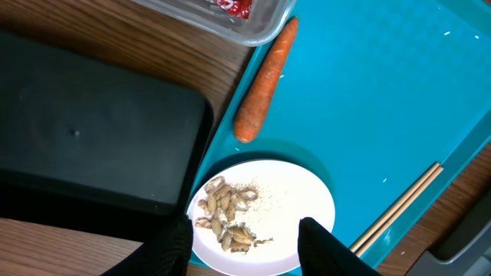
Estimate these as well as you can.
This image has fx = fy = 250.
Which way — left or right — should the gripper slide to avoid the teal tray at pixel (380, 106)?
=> left
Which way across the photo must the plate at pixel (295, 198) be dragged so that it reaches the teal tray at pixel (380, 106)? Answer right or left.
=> right
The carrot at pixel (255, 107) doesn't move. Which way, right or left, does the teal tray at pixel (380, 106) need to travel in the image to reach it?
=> left
